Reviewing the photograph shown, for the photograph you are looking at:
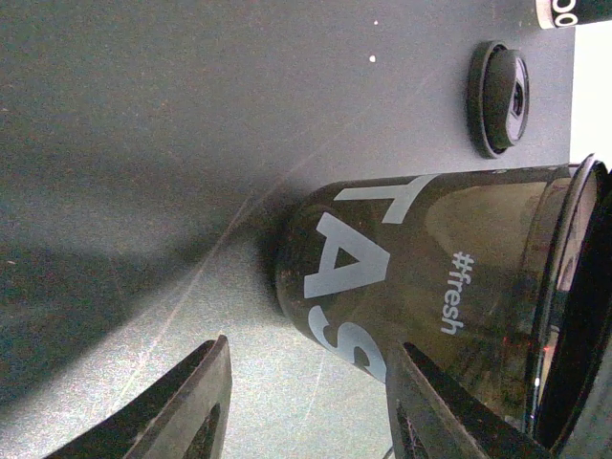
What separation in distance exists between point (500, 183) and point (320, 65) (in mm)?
93

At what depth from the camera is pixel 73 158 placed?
0.308 feet

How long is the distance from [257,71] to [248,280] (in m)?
0.07

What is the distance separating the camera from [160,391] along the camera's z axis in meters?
0.07

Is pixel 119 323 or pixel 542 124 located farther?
pixel 542 124

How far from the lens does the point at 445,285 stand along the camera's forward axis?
0.293ft

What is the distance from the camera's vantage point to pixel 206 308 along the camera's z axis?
0.13 metres

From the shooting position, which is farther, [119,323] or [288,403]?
[288,403]

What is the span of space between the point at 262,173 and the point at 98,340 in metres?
0.07

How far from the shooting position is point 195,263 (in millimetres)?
122

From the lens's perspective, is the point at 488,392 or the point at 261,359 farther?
the point at 261,359

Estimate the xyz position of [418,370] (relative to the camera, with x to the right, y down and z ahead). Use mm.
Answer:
(22, 27, 74)

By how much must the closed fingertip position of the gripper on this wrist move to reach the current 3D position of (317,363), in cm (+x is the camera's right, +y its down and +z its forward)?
(0.5, 2.7, 7.6)

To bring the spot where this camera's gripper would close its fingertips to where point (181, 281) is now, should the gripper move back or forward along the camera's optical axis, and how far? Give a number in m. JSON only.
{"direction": "forward", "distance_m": 0.023}

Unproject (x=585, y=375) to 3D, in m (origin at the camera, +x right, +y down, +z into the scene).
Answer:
(0.057, 0.029, 0.076)

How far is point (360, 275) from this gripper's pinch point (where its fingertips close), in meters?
0.03

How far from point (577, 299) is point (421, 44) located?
0.18 m

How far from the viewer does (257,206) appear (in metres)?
0.14

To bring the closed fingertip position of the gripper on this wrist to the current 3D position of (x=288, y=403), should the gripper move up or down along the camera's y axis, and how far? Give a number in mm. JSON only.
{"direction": "down", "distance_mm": 40}

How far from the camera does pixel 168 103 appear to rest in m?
0.11

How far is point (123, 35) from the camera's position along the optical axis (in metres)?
0.10

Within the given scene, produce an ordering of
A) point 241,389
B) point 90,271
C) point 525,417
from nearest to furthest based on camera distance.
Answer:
point 525,417
point 90,271
point 241,389

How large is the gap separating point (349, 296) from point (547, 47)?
44.9 centimetres

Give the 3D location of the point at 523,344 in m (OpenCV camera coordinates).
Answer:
(0.045, 0.023, 0.077)

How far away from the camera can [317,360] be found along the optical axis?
6.75 inches

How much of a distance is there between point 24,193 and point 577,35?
28.13 inches

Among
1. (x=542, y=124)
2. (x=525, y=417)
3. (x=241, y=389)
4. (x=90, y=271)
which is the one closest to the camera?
(x=525, y=417)
